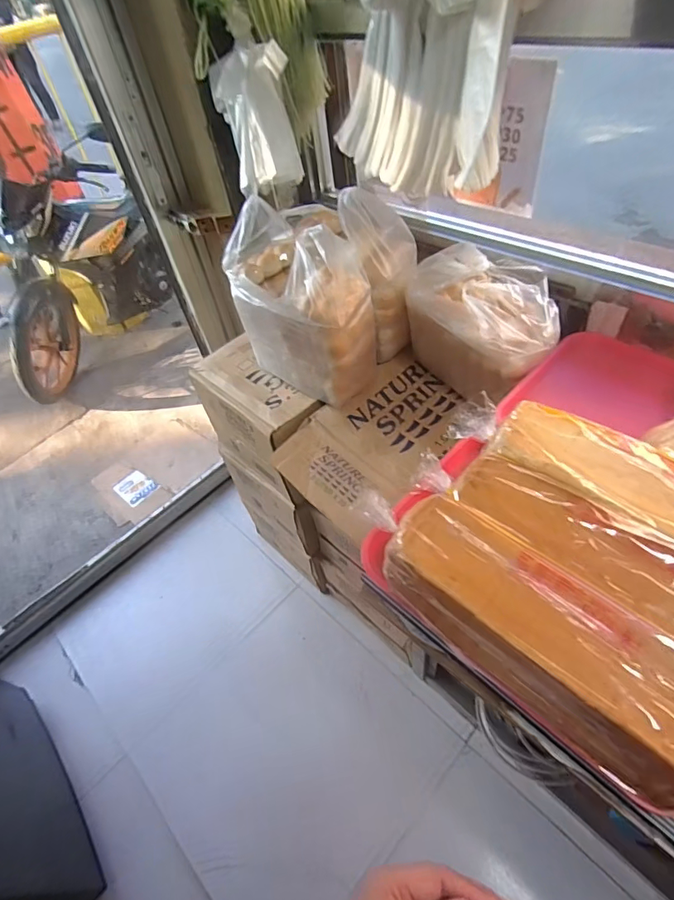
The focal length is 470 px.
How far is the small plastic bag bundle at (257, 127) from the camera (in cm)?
84.5
